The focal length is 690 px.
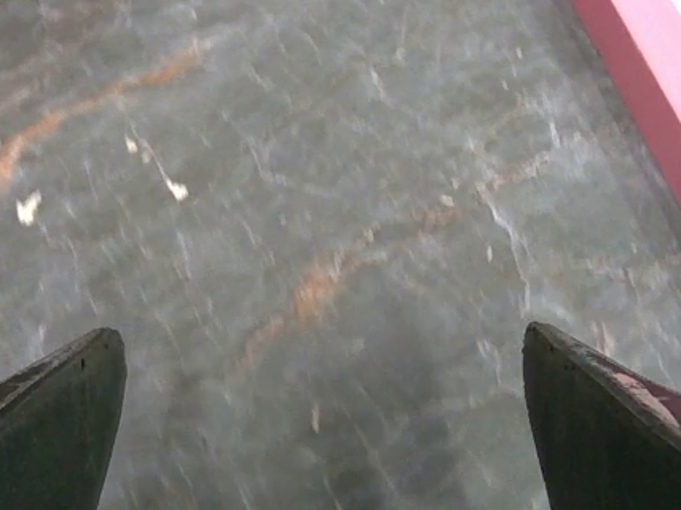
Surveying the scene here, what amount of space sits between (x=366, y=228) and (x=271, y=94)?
0.200 feet

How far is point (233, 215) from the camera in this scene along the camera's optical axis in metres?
0.215

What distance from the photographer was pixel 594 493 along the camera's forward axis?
110 millimetres

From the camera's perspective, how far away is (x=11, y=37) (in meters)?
0.249

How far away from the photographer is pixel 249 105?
0.234 meters

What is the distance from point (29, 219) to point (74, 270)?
0.025 meters

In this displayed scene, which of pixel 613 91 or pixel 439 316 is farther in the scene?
pixel 613 91

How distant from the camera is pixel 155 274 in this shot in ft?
0.675

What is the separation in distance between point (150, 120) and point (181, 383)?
93mm

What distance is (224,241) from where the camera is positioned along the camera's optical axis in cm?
21.1

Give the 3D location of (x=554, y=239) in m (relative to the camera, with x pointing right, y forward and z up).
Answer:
(0.065, 0.210, 0.005)

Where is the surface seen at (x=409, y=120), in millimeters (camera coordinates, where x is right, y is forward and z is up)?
(23, 230, 45)

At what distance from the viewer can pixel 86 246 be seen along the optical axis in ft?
0.691

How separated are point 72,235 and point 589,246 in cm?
15.8

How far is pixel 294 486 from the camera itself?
179 millimetres

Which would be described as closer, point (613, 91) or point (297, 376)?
point (297, 376)

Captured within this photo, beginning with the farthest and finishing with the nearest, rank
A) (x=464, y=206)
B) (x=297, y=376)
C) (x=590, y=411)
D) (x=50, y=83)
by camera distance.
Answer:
(x=50, y=83), (x=464, y=206), (x=297, y=376), (x=590, y=411)

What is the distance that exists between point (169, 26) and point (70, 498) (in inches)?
7.27

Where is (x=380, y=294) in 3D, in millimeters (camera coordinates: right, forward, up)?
(12, 203, -11)

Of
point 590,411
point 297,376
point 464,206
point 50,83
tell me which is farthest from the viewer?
point 50,83

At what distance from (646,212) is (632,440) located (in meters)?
0.136

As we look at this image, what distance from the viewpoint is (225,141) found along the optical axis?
8.96 inches

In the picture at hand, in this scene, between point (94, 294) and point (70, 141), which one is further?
point (70, 141)
